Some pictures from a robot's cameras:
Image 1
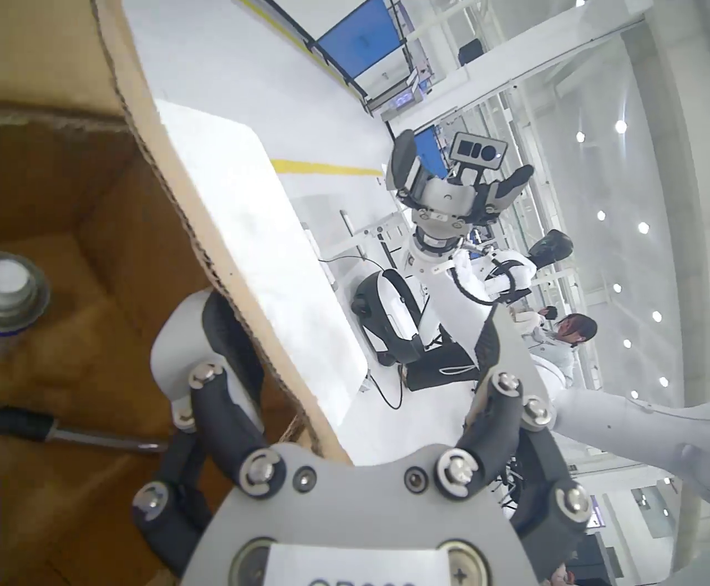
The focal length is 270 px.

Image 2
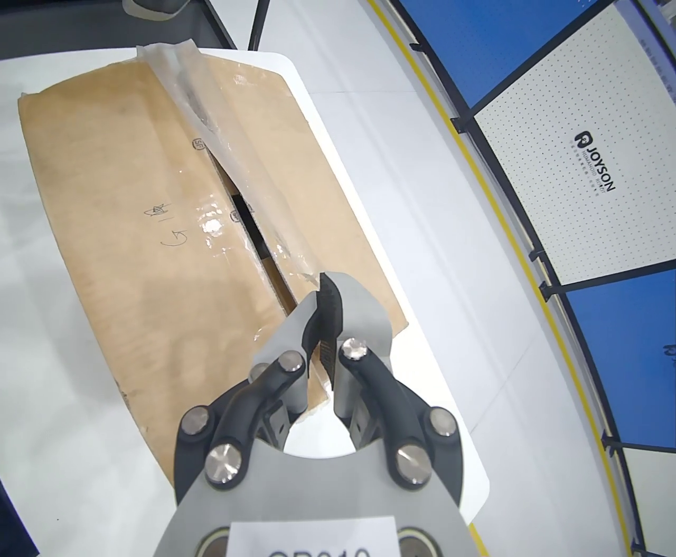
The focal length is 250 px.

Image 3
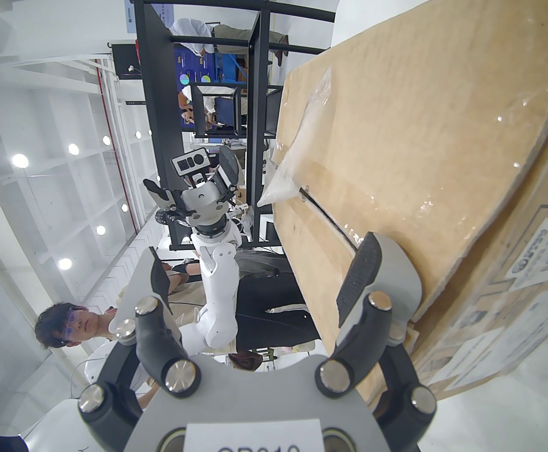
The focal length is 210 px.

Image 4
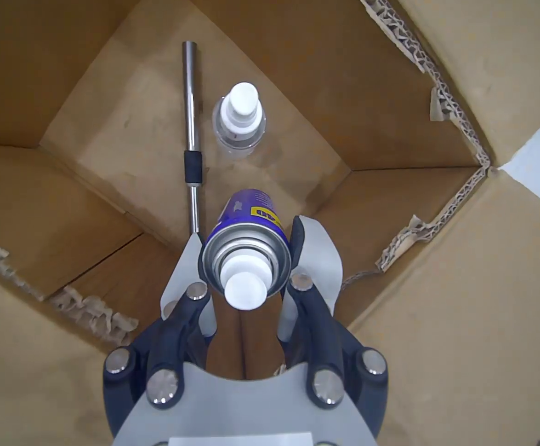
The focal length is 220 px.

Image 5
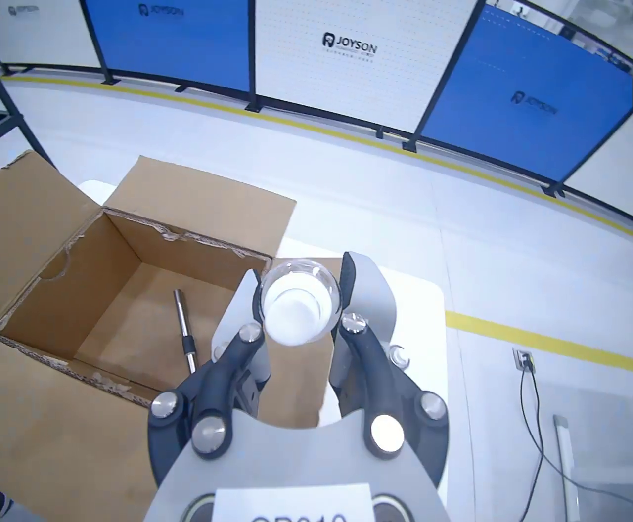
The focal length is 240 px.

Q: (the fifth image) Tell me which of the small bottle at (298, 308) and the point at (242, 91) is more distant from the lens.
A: It would be the point at (242, 91).
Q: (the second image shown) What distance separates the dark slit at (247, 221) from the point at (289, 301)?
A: It's about 0.08 m.
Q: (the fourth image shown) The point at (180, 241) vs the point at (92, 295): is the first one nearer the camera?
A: no
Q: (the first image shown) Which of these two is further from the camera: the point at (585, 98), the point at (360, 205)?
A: The point at (585, 98), it's more distant.
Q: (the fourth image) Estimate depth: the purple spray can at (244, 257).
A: About 0.08 m.
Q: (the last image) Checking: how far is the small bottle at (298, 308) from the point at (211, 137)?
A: Best guess: 2.16 m.
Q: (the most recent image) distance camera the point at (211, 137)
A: Looks like 1.83 m.
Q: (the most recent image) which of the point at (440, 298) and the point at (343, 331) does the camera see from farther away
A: Farther: the point at (440, 298)
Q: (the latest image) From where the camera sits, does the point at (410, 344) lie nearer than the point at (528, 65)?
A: yes
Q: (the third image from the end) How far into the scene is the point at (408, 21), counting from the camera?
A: The point at (408, 21) sits about 0.08 m away.
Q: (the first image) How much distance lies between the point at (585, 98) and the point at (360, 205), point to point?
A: About 5.27 m, straight-line.
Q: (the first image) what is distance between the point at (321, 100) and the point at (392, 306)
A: About 2.67 m, straight-line.
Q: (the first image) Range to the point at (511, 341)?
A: About 0.10 m.
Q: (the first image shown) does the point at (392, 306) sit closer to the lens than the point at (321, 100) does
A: yes
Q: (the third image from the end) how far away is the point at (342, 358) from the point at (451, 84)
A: I get 0.10 m.
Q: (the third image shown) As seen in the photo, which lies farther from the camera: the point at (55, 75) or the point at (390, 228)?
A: The point at (55, 75) is the more distant one.
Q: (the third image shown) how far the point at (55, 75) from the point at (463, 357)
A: ~5.42 m
